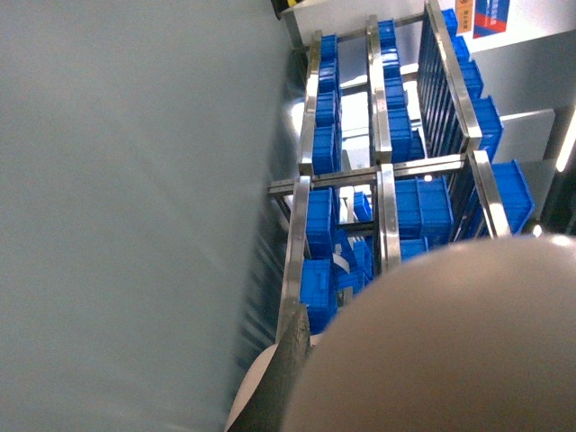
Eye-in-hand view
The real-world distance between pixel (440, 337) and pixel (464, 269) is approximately 1.5 centimetres.
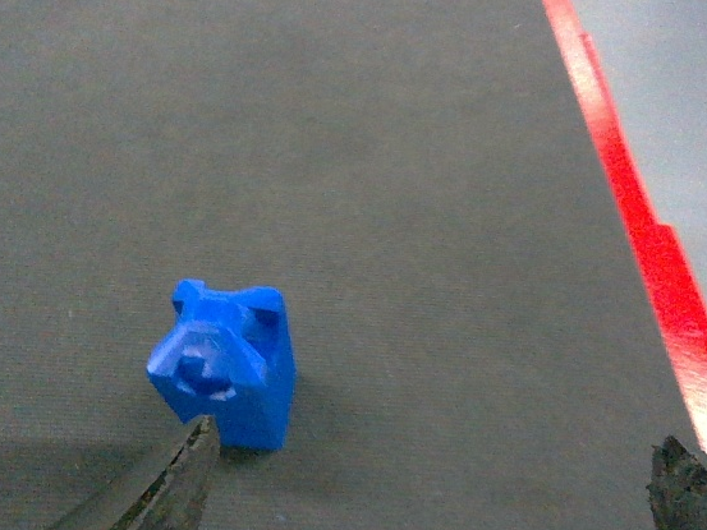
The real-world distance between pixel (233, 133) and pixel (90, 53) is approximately 18.0 centimetres.
